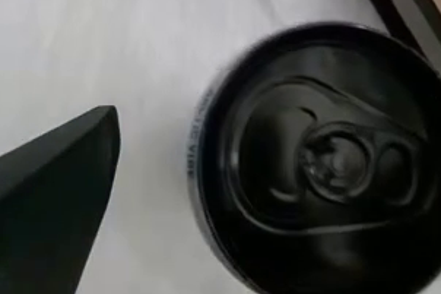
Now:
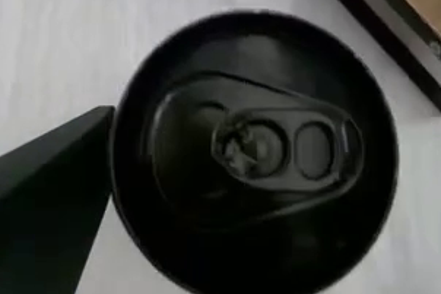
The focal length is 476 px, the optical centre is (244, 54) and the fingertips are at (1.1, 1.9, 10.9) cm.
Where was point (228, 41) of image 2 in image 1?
[326, 51]
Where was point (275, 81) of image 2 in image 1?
[365, 98]
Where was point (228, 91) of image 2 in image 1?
[320, 100]
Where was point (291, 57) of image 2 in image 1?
[381, 78]
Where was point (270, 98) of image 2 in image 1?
[360, 114]
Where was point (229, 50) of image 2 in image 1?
[326, 60]
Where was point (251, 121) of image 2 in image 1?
[338, 133]
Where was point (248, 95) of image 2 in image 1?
[339, 108]
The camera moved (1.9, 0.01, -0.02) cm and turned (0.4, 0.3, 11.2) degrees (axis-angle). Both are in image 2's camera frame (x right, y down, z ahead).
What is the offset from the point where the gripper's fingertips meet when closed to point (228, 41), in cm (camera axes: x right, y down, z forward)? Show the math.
Match in image 1: (326, 51)
Lens distortion: small
Corrected for the turn = (326, 51) rotated by (-0.4, -0.3, -11.2) degrees = (322, 39)
Parallax in x = 322 − 228 = 94 px
Pixels from centre = 322 − 244 = 78 px
Depth = (focal length × move right − pixels from centre × move ahead) ÷ parallax = (476 × 1.9 − 78 × (-0.02)) ÷ 94 = (904.4 − (-1.56)) ÷ 94 = 905.96 ÷ 94 = 9.6 cm
Right of the camera = (x − centre x) × depth ÷ focal length = (228 − 244) × 9.6 ÷ 476 = -0.3 cm
Down from the camera = (y − centre y) × depth ÷ focal length = (41 − 54) × 9.6 ÷ 476 = -0.3 cm
Offset = (right, down, depth) − fingertips = (-0.3, -0.3, 9.6) − (1.1, 1.9, 10.9) = (-1.4, -2.2, -1.3) cm
Would the fingertips close on that exact spot? no
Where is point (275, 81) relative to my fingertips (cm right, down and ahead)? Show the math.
Match in image 1: (365, 98)
Lens distortion: small
Corrected for the turn = (365, 98) rotated by (-0.4, -0.3, -11.2) degrees = (369, 77)
Parallax in x = 369 − 275 = 94 px
Pixels from centre = 369 − 244 = 125 px
Depth = (focal length × move right − pixels from centre × move ahead) ÷ parallax = (476 × 1.9 − 125 × (-0.02)) ÷ 94 = (904.4 − (-2.5)) ÷ 94 = 906.9 ÷ 94 = 9.6 cm
Right of the camera = (x − centre x) × depth ÷ focal length = (275 − 244) × 9.6 ÷ 476 = 0.6 cm
Down from the camera = (y − centre y) × depth ÷ focal length = (81 − 54) × 9.6 ÷ 476 = 0.5 cm
Offset = (right, down, depth) − fingertips = (0.6, 0.5, 9.6) − (1.1, 1.9, 10.9) = (-0.5, -1.4, -1.3) cm
Would the fingertips close on that exact spot? maybe
